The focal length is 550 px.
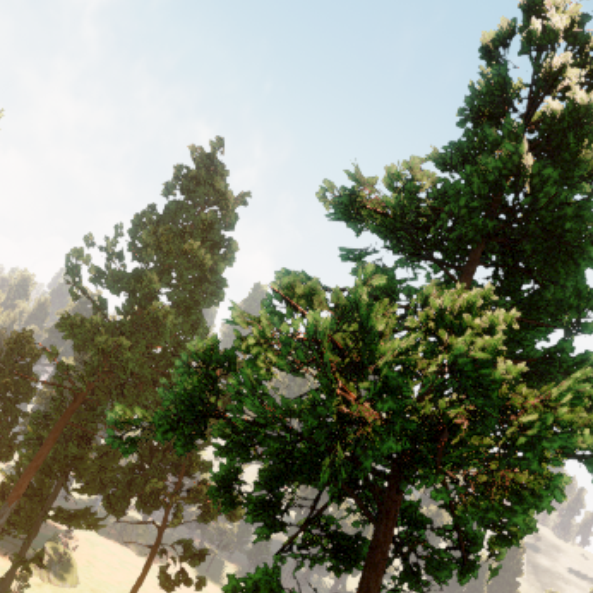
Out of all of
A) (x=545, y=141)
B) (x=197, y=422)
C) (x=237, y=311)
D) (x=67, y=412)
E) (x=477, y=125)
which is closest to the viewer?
(x=237, y=311)

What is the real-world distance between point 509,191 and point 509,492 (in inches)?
213

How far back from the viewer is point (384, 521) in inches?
346

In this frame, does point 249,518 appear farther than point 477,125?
No

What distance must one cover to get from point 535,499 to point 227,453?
5482mm

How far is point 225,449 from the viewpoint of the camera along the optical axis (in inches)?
404

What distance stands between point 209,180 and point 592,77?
35150 mm

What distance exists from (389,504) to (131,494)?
3832cm

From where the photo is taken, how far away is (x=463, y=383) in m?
6.12

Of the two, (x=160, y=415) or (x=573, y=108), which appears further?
(x=573, y=108)

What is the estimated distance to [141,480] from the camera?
3941 centimetres

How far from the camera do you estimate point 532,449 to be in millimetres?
6307

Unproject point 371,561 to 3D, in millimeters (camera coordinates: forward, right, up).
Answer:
(8494, 1221, -4338)

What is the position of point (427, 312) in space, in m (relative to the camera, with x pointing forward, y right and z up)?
(6.67, 1.50, -0.25)

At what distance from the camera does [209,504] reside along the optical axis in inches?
1600

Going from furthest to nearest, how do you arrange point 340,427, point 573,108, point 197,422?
point 573,108, point 197,422, point 340,427

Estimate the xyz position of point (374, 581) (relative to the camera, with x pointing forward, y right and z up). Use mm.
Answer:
(8307, 1259, -4595)

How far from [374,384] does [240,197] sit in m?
41.0

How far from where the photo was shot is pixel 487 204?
1108 cm

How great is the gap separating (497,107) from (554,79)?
212 cm

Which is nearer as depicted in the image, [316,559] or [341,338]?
[341,338]

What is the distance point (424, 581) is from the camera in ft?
31.4

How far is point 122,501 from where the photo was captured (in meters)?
37.9
